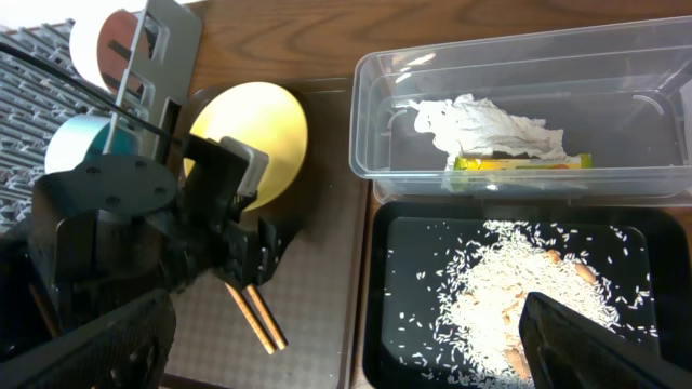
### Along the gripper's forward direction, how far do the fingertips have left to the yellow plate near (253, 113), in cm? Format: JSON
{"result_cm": 42.3}

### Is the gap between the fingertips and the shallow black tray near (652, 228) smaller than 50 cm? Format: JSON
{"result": true}

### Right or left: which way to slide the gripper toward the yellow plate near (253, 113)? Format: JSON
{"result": "left"}

